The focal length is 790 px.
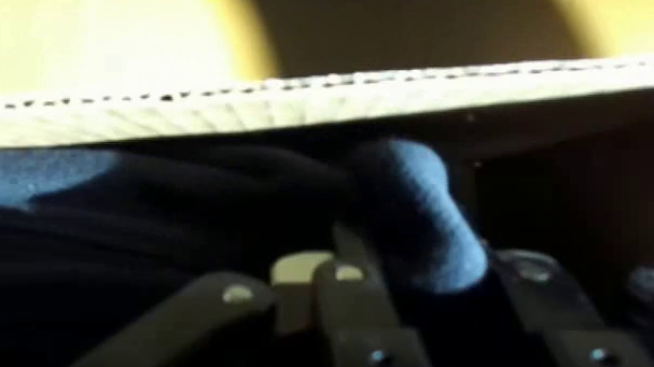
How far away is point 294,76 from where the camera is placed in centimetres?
42.7

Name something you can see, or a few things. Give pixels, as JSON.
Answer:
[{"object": "box", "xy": [157, 107]}, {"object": "black jersey", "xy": [38, 230]}]

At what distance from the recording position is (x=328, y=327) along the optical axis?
10.8 centimetres

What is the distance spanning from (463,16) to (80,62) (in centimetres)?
21.4

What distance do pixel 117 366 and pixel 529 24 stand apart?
1.300 ft

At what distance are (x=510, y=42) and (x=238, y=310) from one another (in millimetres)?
367

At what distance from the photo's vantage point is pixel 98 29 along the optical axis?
424 millimetres

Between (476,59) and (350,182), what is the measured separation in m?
0.302

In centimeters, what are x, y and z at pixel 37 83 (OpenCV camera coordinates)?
(-15.6, -5.4, 41.3)

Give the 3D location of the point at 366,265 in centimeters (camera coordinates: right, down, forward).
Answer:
(0.6, 1.4, 13.3)

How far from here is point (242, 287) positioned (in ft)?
0.393

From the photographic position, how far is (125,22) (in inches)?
16.79

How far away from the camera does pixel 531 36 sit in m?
0.452

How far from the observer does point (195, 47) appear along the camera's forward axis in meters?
0.426

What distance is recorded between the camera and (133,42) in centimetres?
42.3
